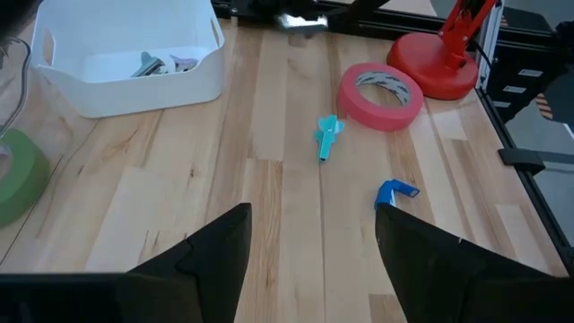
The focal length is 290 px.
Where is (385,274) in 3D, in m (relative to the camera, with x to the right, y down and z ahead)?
(0.096, 0.110, 0.288)

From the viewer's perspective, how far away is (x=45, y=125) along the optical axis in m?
0.338

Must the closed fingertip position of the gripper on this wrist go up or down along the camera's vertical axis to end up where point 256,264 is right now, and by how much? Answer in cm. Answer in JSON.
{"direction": "down", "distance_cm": 7.7}

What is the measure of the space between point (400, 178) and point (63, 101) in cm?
43.1

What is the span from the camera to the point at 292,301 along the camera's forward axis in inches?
10.39

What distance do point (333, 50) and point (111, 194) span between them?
0.394 metres

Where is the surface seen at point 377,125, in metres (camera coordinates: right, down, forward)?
(0.120, -0.053, 0.394)

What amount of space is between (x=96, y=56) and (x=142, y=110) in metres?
0.125

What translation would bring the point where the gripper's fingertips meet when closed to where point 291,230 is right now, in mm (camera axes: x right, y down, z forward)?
(-8, 49, 194)

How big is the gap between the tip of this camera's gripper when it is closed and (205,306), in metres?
0.056

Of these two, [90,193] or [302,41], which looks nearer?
[90,193]

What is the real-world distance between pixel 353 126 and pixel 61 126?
363 mm

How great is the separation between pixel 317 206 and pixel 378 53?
326mm

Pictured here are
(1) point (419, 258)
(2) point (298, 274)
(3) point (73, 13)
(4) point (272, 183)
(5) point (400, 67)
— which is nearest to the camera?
(1) point (419, 258)

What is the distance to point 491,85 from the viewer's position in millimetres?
601

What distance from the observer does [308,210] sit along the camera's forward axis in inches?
12.51

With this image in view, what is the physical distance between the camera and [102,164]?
1.044 feet

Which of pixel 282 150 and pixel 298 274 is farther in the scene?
pixel 282 150

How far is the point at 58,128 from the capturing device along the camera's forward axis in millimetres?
337

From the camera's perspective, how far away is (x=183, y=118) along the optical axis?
14.48 inches

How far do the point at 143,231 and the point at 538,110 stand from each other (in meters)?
2.409

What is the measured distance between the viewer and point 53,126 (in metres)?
0.338

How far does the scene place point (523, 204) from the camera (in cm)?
36.0

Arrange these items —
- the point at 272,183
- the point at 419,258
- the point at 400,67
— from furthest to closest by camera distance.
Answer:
1. the point at 400,67
2. the point at 272,183
3. the point at 419,258

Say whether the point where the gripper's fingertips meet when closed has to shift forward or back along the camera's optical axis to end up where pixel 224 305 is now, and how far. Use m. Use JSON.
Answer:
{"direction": "back", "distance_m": 0.034}

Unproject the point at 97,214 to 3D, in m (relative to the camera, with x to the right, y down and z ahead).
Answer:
(-0.191, 0.050, 0.287)

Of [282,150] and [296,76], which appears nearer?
[282,150]
